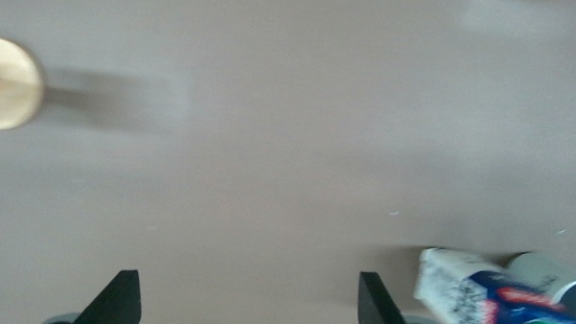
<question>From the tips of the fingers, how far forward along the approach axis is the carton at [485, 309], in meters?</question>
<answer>0.201</answer>
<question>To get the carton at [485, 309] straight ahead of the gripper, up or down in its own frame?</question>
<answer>down</answer>
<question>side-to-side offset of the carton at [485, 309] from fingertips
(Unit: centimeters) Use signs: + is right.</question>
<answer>22.6</answer>
